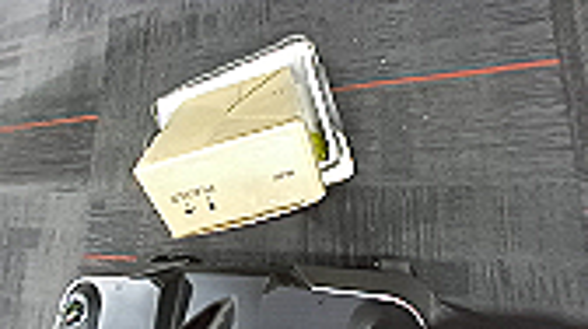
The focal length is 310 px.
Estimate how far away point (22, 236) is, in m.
1.03
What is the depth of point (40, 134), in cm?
109.4
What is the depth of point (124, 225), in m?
0.90
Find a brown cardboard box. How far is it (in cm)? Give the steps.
Pixel: (229, 173)
Endpoints: (146, 186), (305, 133)
Apparent span = sqrt((305 - 146)**2 + (186 - 133)**2) = 168 px
Real span ~ 24.9 cm
Distance from the camera = focal length * real span / apparent span = 310 * 24.9 / 168 = 45.9 cm
